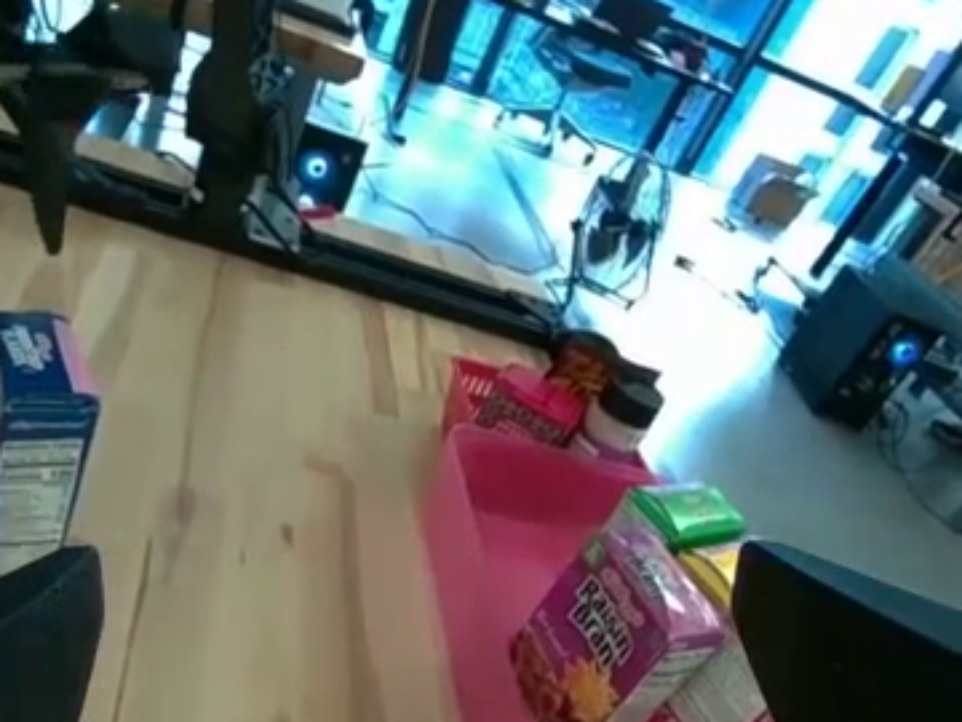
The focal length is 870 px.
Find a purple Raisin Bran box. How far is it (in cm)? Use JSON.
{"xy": [621, 632], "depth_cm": 43.4}
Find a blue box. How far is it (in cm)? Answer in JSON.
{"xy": [33, 410], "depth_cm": 38.2}
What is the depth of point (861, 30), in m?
4.449
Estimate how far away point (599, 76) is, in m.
4.128
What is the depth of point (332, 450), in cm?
64.1
